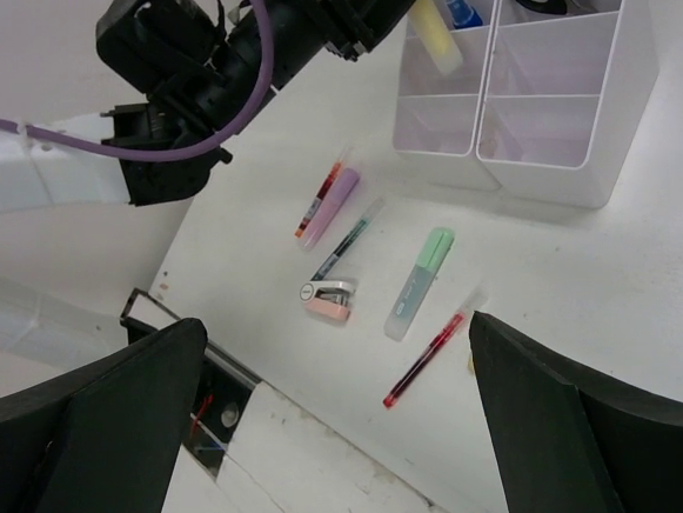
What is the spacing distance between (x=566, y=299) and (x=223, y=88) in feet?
1.015

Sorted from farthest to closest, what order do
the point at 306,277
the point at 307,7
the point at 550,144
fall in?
the point at 306,277
the point at 550,144
the point at 307,7

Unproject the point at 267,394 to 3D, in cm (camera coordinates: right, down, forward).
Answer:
(-8.7, 16.4, 54.8)

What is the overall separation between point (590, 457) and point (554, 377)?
0.018m

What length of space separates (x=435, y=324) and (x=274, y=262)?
269mm

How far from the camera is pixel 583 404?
3.02 inches

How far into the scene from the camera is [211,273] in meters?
0.724

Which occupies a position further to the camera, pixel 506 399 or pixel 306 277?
pixel 306 277

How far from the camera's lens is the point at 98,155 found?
343 millimetres

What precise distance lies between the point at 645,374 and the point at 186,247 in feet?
2.262

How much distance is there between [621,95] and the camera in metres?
0.341

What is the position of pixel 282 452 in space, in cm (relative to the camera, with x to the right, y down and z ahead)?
(-6.4, 21.3, 50.1)

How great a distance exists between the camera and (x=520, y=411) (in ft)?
0.341

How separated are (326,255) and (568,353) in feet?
0.993

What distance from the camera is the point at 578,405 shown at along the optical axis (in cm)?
7.7

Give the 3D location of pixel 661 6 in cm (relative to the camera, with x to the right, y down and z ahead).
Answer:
(28.8, -22.5, 41.2)

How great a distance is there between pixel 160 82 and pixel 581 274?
1.144 feet

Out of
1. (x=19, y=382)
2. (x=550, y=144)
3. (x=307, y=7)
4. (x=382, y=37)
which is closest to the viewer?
(x=307, y=7)

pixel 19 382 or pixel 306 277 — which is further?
pixel 19 382

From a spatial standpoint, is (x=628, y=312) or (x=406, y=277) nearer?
(x=628, y=312)

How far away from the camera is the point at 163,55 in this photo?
304 mm

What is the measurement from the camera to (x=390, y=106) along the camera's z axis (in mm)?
596

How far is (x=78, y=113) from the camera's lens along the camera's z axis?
73.9 cm
